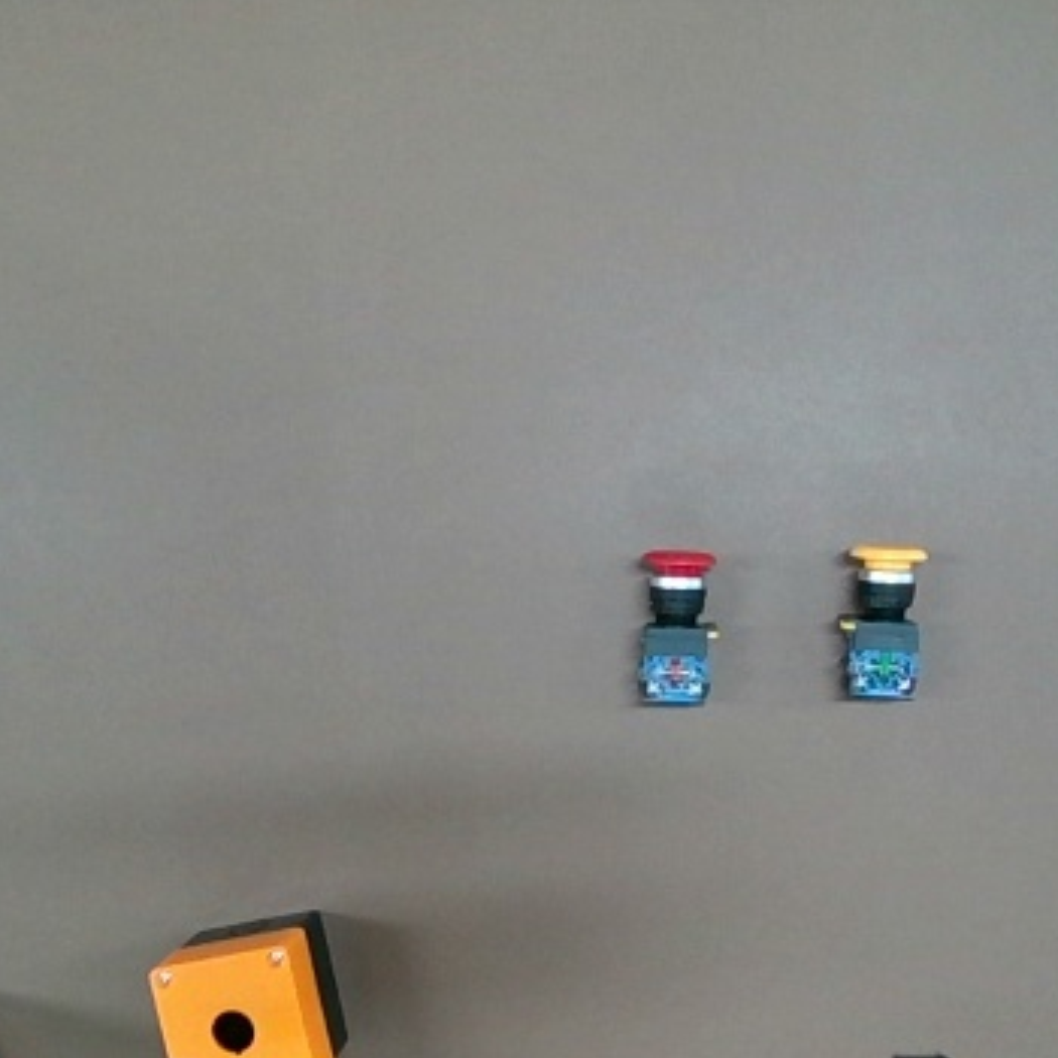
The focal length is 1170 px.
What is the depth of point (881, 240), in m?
0.60
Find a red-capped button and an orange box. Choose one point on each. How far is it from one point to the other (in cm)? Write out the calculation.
Red-capped button: at (666, 560), depth ≈ 59.2 cm
Orange box: at (243, 999), depth ≈ 58.2 cm
Difference in the image plane ≈ 30.5 cm
Depth difference = 59.2 − 58.2 = 1.0 cm
Total distance = √(difference in the image plane² + depth difference²) = √(30.5² + 1.0²) = 30.5 cm
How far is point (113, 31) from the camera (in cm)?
60.0
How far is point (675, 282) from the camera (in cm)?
60.5
